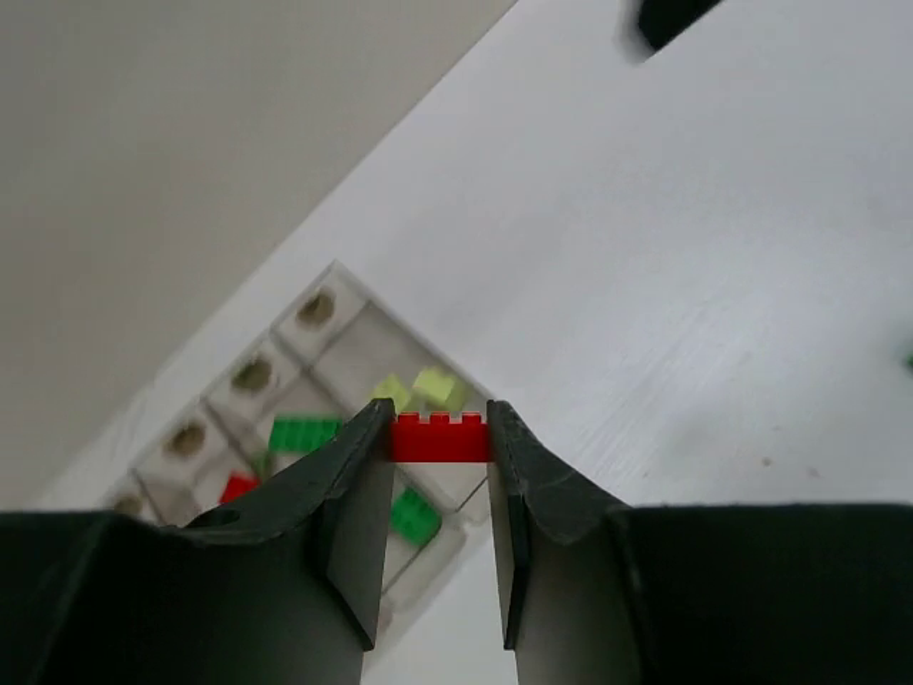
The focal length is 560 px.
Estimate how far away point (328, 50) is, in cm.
51.4
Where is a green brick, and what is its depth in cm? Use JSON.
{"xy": [296, 434], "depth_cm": 47.5}
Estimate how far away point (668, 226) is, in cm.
46.6
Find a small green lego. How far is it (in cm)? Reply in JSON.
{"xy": [414, 517], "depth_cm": 40.5}
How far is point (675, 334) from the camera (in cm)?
42.5
